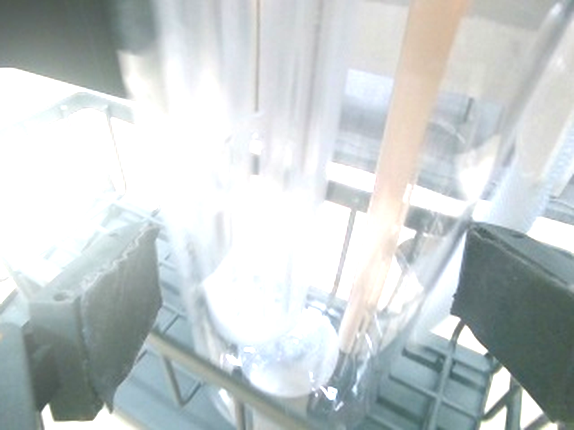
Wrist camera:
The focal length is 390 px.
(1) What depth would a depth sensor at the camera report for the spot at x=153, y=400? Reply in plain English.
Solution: 6.7 inches, roughly.
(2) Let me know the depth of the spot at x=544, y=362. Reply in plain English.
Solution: Approximately 2.8 inches.
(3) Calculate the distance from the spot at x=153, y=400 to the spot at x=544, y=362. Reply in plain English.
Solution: Close to 6.1 inches.
